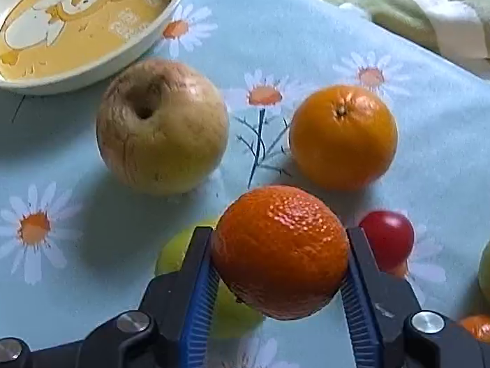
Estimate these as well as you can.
To approach the red cherry tomato seen at (387, 237), should a gripper at the image's centre head left or right in the picture?
(a) right
(b) left
Answer:
(a)
Which one would leave more free room on a small plate if set down on it, the dark orange mandarin seen at (280, 251) or the yellow apple?
(a) the yellow apple
(b) the dark orange mandarin
Answer:
(b)
If the photo were cut vertically halfway between the yellow apple and the red cherry tomato seen at (387, 237), would the yellow apple be on the right or left piece?
(a) left
(b) right
Answer:
(a)
Scanning upward from the bottom edge of the image, which of the red cherry tomato seen at (387, 237) or the yellow apple do you hit first?
(a) the red cherry tomato
(b) the yellow apple
Answer:
(a)
To get the yellow apple sliding away from the dark orange mandarin seen at (280, 251), which side of it do I hit, left or right, camera view?
(a) right
(b) left
Answer:
(a)
Which would you need a bigger bag to carry, the yellow apple or the dark orange mandarin seen at (280, 251)?
(a) the dark orange mandarin
(b) the yellow apple
Answer:
(b)
